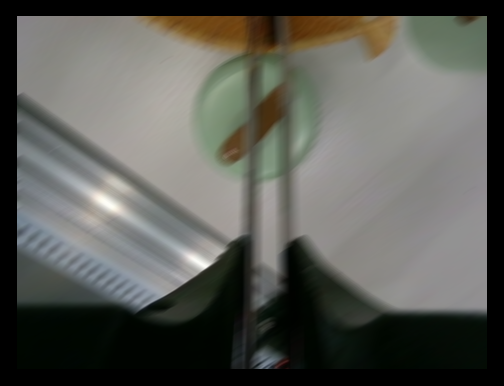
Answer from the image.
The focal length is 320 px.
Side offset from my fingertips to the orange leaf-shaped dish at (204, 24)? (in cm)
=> left: 4.9 cm
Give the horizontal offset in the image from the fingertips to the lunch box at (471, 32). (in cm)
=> right: 12.5 cm
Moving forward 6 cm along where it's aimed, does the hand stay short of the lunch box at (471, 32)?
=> yep
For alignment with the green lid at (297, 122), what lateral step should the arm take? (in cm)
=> right: 2.2 cm
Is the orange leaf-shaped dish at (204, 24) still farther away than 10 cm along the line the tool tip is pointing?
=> yep
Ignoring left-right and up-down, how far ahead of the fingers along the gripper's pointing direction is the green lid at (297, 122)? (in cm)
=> approximately 14.1 cm
